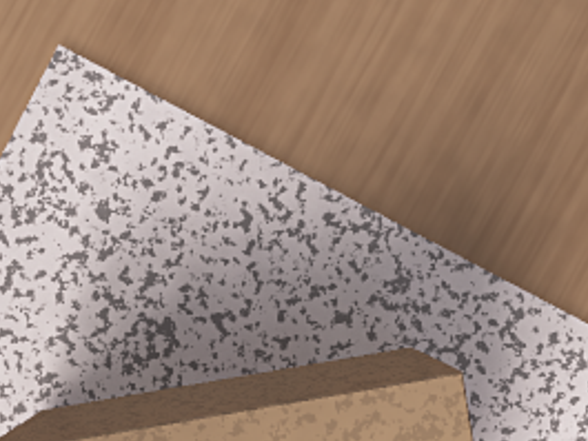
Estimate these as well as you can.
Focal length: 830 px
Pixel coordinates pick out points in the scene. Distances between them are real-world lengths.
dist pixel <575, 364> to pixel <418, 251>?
9.1 cm
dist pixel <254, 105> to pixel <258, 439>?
16.7 cm
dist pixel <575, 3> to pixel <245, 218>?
18.4 cm
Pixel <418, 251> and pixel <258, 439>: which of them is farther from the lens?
Pixel <418, 251>
